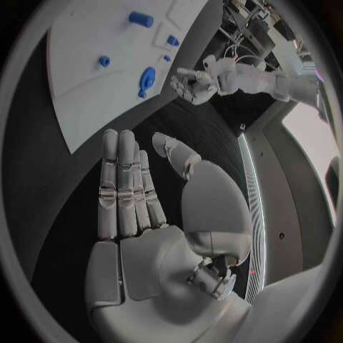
pixel x=143, y=68 z distance from camera - 191 millimeters.
pixel x=90, y=160 to pixel x=109, y=110 dist - 133 millimeters.
range to pixel x=126, y=82 - 179 millimeters.
pixel x=126, y=82–pixel x=143, y=68 distance - 60 millimeters.
camera range to pixel x=109, y=110 - 189 millimeters.
depth to pixel x=186, y=65 - 417 millimeters.
measured depth of pixel x=86, y=158 - 207 millimeters.
pixel x=90, y=160 observed depth - 225 millimeters.
